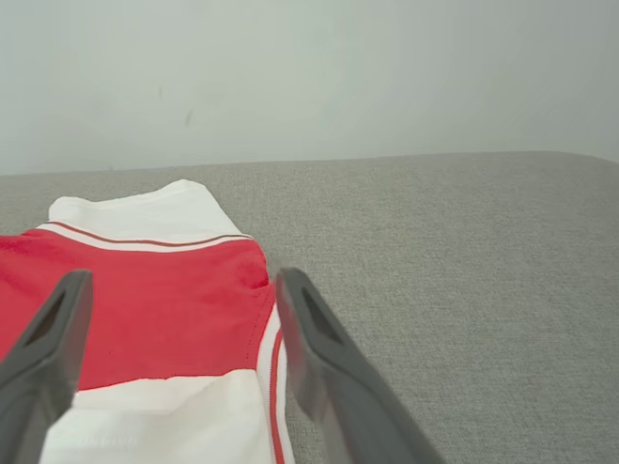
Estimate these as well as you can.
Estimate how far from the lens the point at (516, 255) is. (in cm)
Approximately 32.6 cm.

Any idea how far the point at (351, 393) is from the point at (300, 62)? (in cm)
Approximately 53.9 cm.

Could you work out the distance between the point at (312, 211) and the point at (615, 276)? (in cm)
Approximately 18.6 cm.

